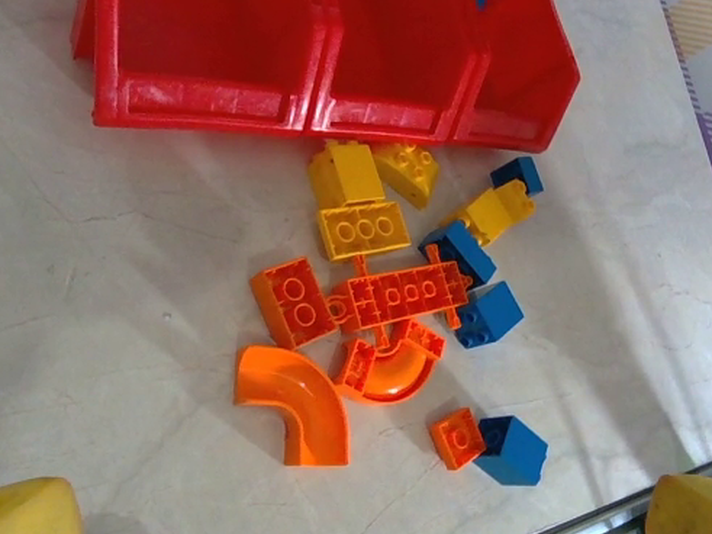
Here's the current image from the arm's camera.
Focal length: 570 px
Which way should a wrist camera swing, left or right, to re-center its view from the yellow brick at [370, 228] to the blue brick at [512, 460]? right
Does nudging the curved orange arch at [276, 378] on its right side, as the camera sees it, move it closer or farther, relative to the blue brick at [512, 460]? farther
